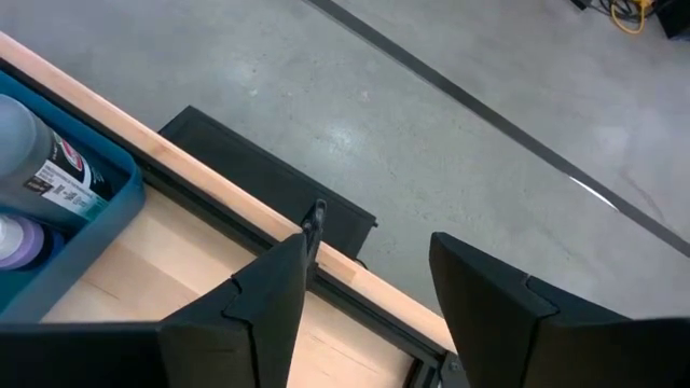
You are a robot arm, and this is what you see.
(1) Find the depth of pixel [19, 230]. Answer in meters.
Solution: 0.205 m
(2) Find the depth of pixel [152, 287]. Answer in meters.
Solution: 0.289 m
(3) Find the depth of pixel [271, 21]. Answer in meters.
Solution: 1.409 m
